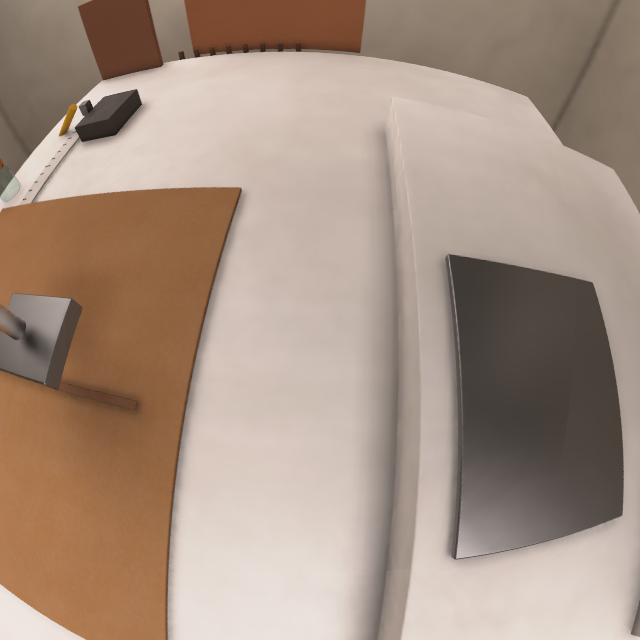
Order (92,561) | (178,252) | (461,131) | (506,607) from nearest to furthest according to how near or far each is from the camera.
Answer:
(506,607)
(92,561)
(178,252)
(461,131)

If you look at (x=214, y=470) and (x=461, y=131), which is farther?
(x=461, y=131)

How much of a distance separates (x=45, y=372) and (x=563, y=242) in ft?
1.830

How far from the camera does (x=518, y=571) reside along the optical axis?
0.567 ft

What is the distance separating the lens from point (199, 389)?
301 millimetres

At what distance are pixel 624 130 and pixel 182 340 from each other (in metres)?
1.769

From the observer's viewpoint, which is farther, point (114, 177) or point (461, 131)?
point (114, 177)

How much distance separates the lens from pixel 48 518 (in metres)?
0.218

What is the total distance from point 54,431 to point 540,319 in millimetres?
519

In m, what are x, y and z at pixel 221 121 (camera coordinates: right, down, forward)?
(-0.179, -0.360, 0.493)

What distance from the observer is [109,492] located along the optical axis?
24.3 centimetres

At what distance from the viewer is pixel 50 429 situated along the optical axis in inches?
10.28

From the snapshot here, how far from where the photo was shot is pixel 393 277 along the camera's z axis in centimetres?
36.2

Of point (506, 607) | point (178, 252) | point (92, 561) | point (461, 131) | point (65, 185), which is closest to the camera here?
point (506, 607)

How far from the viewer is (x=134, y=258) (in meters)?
0.354

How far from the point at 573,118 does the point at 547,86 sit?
8.69 inches

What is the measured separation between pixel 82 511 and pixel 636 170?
6.057 feet

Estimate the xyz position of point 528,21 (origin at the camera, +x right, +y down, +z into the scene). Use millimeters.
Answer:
(968, -1386, 811)

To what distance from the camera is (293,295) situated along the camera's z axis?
34.8 cm

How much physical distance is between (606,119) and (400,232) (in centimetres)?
159.8

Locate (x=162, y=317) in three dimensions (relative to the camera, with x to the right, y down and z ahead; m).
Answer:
(-0.171, -0.003, 0.323)

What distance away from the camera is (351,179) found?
0.429 metres

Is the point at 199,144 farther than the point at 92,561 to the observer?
Yes
